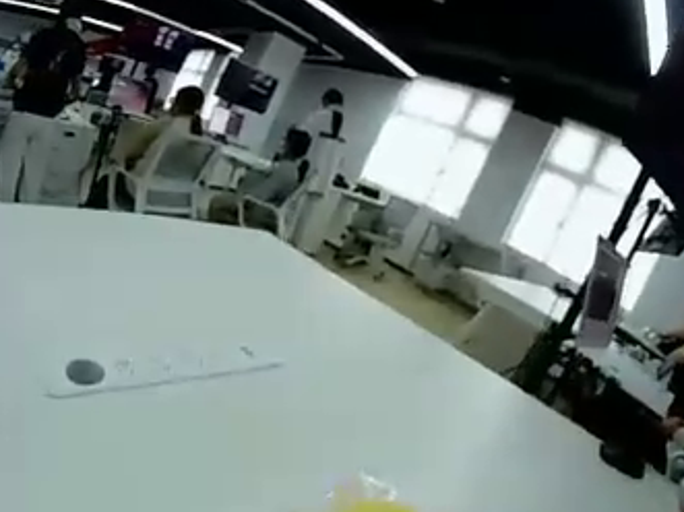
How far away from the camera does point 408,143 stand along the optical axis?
5.773 meters

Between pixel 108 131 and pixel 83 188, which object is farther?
pixel 108 131

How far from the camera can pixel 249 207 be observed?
3.160 metres

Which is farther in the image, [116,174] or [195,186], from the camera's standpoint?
[195,186]

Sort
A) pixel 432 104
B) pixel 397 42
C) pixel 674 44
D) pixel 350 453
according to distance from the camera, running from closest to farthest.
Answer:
pixel 350 453 → pixel 674 44 → pixel 397 42 → pixel 432 104

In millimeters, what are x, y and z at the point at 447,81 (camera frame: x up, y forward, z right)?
(2454, 5595, 1317)

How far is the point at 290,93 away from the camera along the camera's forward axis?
6.965 m

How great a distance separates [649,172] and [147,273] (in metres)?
0.912

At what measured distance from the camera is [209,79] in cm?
638.1

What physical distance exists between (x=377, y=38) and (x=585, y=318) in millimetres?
4863

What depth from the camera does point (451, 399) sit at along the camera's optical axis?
60.0cm

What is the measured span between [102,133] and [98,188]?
20.14 inches

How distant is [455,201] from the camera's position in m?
5.302

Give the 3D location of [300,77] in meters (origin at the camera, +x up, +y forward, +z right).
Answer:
(3.000, 6.913, -0.790)

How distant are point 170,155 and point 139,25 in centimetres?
119.3

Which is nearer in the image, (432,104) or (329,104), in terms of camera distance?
(329,104)

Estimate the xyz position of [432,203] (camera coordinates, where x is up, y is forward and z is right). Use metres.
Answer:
(0.685, 5.474, 1.129)

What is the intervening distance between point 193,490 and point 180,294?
0.376 meters

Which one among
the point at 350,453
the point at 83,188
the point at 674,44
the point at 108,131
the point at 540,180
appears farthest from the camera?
the point at 540,180

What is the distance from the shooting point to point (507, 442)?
0.524 meters

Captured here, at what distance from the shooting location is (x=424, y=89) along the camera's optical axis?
5.763m

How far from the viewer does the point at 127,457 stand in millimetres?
282

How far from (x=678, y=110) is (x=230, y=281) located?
921 millimetres
